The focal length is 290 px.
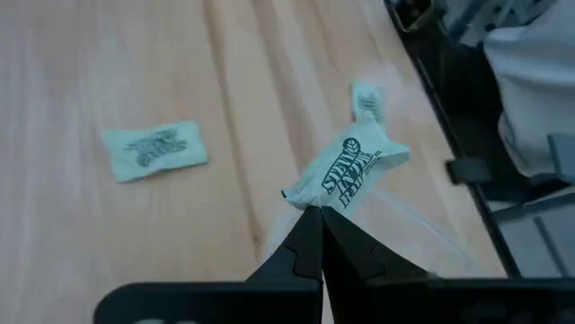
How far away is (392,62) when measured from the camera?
0.33 metres

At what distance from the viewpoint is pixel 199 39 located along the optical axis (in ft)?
0.80

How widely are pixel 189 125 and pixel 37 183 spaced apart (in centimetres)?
9.2

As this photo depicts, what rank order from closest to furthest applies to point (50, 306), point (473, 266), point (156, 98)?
point (50, 306)
point (156, 98)
point (473, 266)

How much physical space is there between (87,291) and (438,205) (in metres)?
0.27

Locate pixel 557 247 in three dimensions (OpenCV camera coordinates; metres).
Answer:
(1.056, 0.322, 1.136)

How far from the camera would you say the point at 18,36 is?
189mm

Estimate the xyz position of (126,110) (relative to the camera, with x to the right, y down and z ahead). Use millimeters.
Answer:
(-111, -37, 196)

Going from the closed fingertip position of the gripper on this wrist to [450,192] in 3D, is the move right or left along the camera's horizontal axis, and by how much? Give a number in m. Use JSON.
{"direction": "right", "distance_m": 0.147}

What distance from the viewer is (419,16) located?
12.85 inches

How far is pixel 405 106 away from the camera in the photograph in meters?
0.31

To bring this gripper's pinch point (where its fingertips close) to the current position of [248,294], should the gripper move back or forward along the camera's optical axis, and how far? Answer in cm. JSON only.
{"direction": "back", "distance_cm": 7.4}

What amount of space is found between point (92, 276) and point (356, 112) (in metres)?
0.23

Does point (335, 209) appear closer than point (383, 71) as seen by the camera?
Yes

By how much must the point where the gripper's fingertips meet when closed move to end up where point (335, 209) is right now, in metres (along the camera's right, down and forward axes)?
(0.007, -0.002, 0.002)

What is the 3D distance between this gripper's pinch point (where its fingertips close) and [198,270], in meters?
0.10

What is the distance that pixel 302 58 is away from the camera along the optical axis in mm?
279

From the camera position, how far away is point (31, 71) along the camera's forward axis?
0.18 metres

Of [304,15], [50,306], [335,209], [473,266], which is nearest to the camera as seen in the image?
[335,209]

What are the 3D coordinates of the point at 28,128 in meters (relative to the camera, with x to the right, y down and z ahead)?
(-0.155, -0.022, 0.170)

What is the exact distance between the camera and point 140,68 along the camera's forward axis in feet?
0.70

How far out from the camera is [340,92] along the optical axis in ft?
0.92

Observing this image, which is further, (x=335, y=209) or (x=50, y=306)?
(x=50, y=306)

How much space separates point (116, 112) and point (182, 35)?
0.09 m

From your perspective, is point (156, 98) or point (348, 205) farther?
point (156, 98)

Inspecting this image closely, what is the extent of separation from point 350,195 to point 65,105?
0.19 m

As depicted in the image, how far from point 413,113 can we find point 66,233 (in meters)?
0.31
